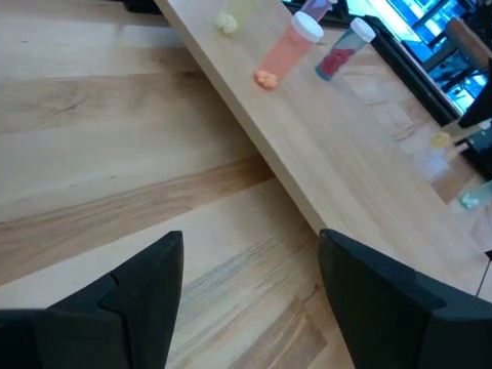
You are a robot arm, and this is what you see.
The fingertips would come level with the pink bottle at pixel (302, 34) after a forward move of 7.0 inches.
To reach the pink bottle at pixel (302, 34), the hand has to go right.
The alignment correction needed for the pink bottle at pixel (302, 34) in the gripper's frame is 2.0 inches to the right and 3.1 inches up.
